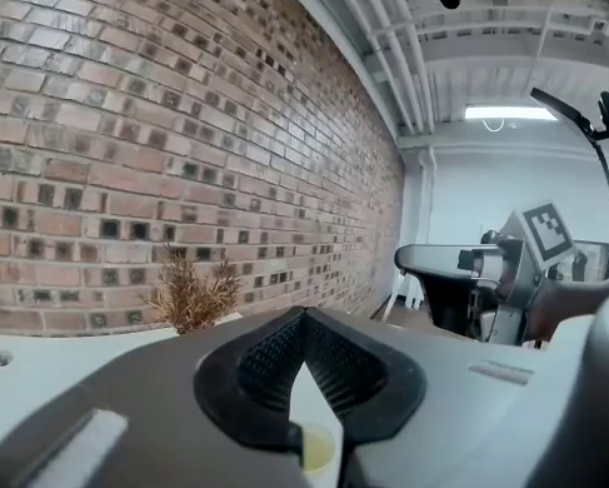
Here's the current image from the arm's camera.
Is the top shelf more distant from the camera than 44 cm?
This photo doesn't show any top shelf.
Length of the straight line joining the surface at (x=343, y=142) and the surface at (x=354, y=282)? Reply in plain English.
distance from the surface at (x=343, y=142) to the surface at (x=354, y=282) is roughly 108.9 cm
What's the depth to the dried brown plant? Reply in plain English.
Relative to the camera, the dried brown plant sits at a depth of 34.9 cm.
